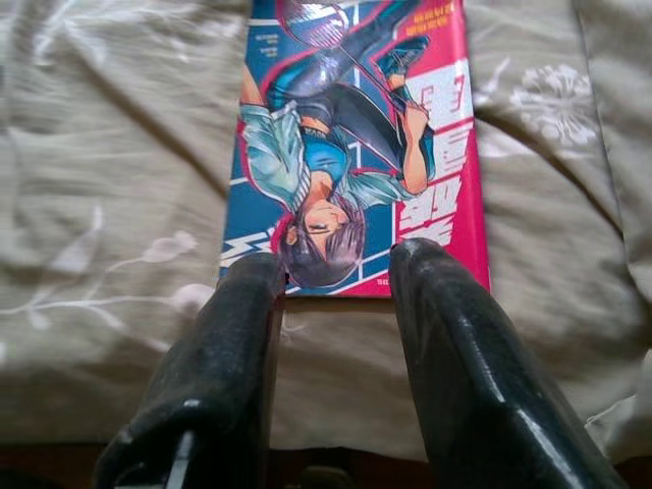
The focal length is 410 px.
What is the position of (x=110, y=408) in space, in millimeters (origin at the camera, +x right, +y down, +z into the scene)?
(-125, 99, 242)

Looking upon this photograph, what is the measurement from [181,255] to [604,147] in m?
0.253

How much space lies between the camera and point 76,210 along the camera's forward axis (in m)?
0.258

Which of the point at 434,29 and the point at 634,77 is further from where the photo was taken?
the point at 434,29

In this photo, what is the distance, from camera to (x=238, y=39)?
0.285 m

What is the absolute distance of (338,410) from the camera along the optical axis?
0.238 m

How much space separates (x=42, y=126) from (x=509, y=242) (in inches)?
12.35

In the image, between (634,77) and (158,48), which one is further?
(158,48)

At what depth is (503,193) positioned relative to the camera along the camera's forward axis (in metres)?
0.234

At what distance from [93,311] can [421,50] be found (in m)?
0.260

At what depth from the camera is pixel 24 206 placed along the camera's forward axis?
264 millimetres

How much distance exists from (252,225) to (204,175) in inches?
2.12

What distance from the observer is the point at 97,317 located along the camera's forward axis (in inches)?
9.32

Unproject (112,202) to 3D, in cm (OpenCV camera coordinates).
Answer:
(-13.2, -2.5, 25.8)

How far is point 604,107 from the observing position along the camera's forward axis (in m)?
0.225

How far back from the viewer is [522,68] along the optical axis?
25.4cm

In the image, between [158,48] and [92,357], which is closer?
[92,357]

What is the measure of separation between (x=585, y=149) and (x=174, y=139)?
0.253 metres

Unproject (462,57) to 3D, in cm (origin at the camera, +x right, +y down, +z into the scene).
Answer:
(9.1, -11.8, 25.6)

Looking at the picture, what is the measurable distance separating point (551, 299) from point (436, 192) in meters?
0.084

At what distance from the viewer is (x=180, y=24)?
28.9cm
